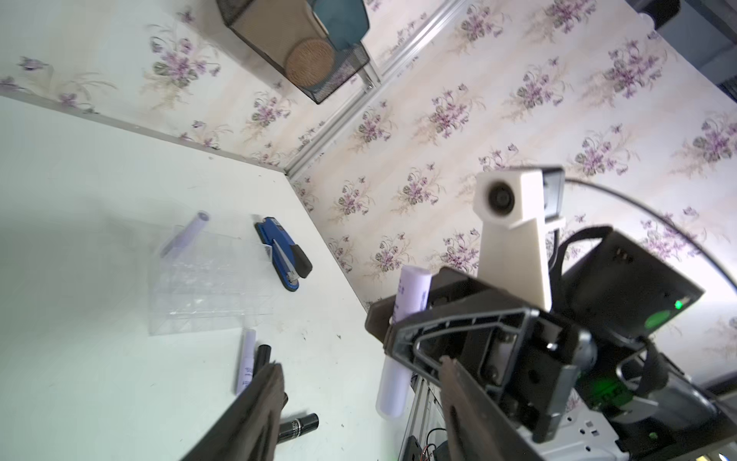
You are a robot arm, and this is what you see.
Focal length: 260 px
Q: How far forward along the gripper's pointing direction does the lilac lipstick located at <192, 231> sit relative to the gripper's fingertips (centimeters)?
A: 21.2 cm
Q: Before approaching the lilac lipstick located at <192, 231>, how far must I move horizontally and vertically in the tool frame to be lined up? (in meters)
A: 0.206 m to the left / 0.056 m down
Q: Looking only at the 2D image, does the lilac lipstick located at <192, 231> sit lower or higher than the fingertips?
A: higher
